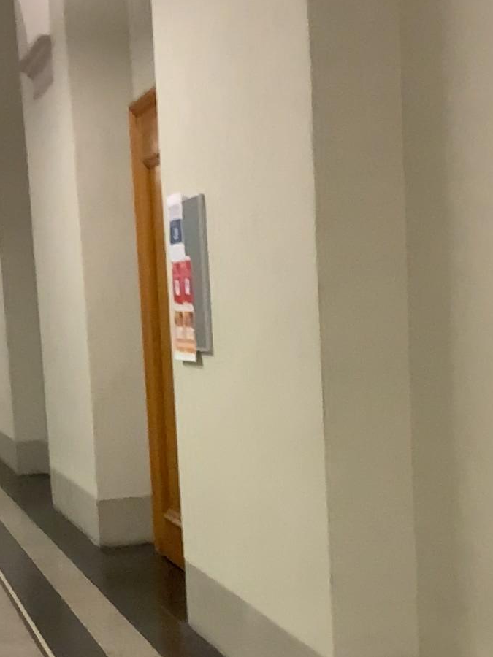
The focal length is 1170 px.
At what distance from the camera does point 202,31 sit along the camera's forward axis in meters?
4.36

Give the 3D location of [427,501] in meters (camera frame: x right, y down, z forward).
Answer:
(0.55, 0.52, 3.51)

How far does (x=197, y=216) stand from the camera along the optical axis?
461 cm

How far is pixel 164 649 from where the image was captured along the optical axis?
4.75 meters

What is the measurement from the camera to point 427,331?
3473 mm

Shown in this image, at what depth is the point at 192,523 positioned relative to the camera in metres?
4.91

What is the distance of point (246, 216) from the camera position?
4035 mm

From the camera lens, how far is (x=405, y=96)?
347cm

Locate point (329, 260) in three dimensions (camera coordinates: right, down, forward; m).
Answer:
(0.24, -0.20, 3.52)

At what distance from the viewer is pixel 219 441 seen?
176 inches

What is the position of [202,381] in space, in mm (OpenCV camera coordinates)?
(-173, 210, 4664)

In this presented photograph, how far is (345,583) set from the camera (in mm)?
3545
